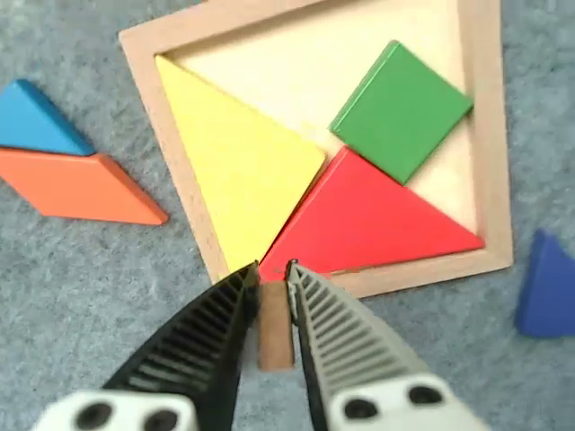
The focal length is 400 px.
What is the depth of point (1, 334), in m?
0.194
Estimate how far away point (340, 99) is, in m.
0.146
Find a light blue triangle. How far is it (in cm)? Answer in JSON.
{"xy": [40, 126], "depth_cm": 14.7}
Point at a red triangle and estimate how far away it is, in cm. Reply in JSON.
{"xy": [367, 220], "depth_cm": 15.5}
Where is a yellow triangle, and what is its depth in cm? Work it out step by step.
Pixel: (239, 170)
Edges: (191, 165), (290, 129)
Size in the image = sqrt((290 - 191)^2 + (165 - 129)^2) = 105 px
True size: about 3.8 cm
Depth = focal length * true size / size in the image = 400 * 3.8 / 105 = 14.5 cm
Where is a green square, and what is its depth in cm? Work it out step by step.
Pixel: (402, 110)
Edges: (360, 83), (438, 145)
Size in the image = sqrt((438 - 360)^2 + (145 - 83)^2) = 100 px
True size: about 3.5 cm
Depth = focal length * true size / size in the image = 400 * 3.5 / 100 = 14.0 cm
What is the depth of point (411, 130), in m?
0.142
